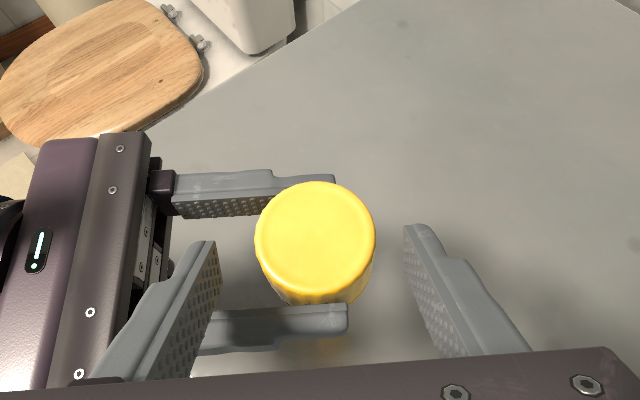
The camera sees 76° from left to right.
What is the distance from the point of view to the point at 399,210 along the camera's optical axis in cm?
35.2

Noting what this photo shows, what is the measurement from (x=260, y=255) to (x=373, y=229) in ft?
0.148

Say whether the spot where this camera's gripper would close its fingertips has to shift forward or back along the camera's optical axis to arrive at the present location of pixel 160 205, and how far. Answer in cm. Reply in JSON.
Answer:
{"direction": "forward", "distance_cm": 3.0}

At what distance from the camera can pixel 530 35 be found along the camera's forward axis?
43.5cm

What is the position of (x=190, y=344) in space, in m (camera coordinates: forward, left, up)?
(0.123, 0.038, -0.043)

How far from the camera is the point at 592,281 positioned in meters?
0.318

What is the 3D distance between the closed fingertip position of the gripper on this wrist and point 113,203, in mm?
84

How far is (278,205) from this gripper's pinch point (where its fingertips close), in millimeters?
24

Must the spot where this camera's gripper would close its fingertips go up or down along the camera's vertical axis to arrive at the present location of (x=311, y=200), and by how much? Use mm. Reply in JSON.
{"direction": "up", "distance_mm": 21}

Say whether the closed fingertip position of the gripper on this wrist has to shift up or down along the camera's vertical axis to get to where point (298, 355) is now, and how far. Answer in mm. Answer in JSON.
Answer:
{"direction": "down", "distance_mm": 93}

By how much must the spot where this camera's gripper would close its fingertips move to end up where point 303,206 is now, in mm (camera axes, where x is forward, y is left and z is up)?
(5, 3, 19)

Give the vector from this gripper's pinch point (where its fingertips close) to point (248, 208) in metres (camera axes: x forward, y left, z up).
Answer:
(0.033, 0.030, 0.018)

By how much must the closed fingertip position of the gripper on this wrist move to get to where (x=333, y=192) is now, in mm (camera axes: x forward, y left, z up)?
(8, -9, 25)

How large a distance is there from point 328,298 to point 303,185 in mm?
47

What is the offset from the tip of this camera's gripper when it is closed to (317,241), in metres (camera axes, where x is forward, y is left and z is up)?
(-0.001, -0.003, 0.005)

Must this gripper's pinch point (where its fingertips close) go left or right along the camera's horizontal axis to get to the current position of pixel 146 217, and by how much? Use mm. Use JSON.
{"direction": "left", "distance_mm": 73}

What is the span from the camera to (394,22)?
45.3 centimetres

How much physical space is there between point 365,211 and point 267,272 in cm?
4.5

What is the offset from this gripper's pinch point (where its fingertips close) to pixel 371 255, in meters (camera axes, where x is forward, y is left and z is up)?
(-0.005, -0.023, 0.000)

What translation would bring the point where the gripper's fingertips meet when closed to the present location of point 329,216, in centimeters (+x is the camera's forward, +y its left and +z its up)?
(0.3, -0.7, 1.5)
